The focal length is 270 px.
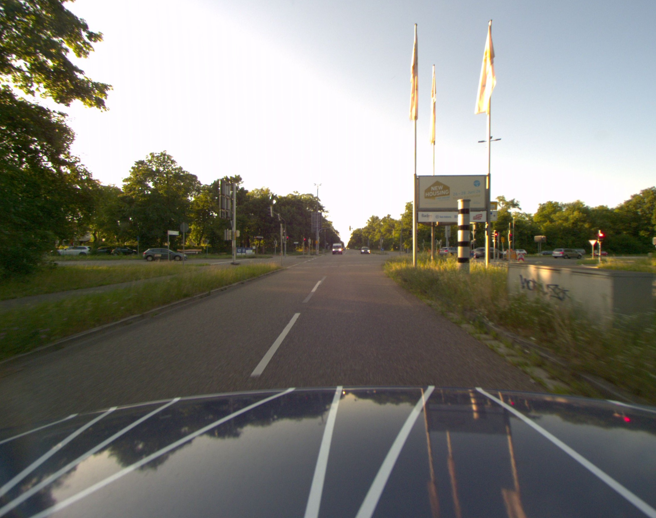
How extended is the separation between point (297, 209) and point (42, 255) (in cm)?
6531

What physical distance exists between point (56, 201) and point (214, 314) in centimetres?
1273

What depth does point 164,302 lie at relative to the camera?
767 centimetres

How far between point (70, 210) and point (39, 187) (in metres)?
1.73

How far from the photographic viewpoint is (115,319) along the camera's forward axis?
6.02 meters

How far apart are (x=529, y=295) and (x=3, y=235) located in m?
15.5

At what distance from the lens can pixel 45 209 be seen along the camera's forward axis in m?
13.4

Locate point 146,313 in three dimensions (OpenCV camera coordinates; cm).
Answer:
(-437, 130, 684)

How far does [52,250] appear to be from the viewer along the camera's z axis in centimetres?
1258

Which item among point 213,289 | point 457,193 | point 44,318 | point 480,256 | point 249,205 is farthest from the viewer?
point 249,205

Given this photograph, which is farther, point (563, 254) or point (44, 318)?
point (563, 254)

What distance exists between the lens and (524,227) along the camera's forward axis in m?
76.0

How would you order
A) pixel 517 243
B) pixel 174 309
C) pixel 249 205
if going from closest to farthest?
1. pixel 174 309
2. pixel 249 205
3. pixel 517 243

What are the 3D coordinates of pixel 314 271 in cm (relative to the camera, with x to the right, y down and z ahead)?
(-81, 82, 1823)

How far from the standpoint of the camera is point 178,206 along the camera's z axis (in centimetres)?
4944

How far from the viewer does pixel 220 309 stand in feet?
25.6

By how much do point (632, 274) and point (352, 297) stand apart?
893 inches

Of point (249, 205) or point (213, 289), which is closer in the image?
point (213, 289)

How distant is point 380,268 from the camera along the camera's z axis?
1894cm

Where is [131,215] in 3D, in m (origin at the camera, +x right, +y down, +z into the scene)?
(-30.65, -6.82, 43.93)

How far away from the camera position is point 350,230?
193ft

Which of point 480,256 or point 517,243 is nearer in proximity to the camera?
point 480,256

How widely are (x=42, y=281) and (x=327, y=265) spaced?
17.1 meters
